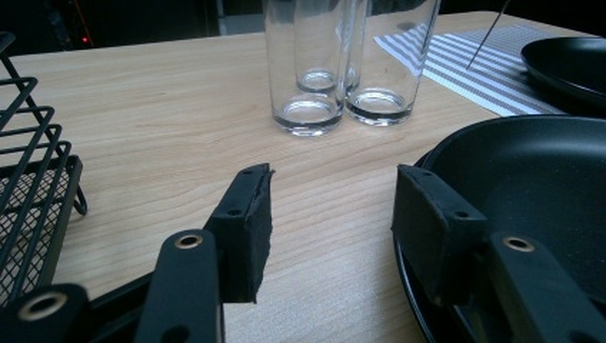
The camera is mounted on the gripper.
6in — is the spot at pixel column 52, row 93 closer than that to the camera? no
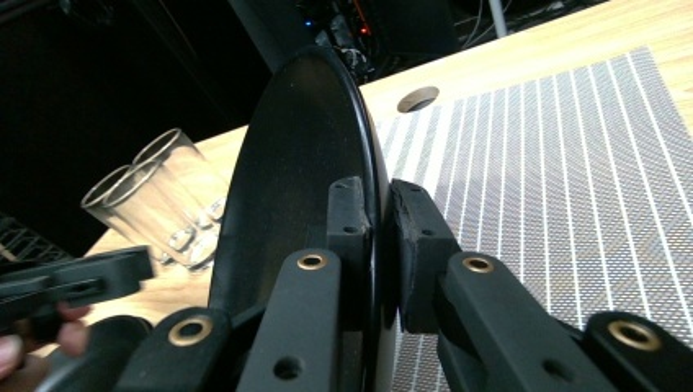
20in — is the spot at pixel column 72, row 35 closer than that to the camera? no
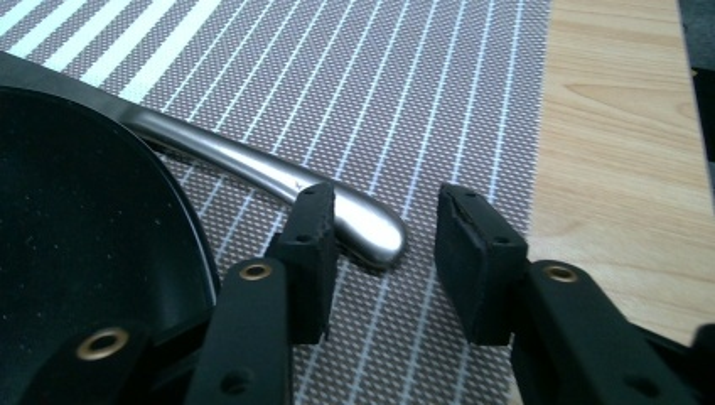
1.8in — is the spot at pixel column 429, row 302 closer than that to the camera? no
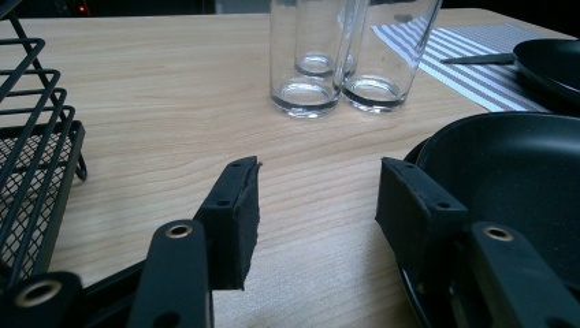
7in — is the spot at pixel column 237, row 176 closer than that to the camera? yes
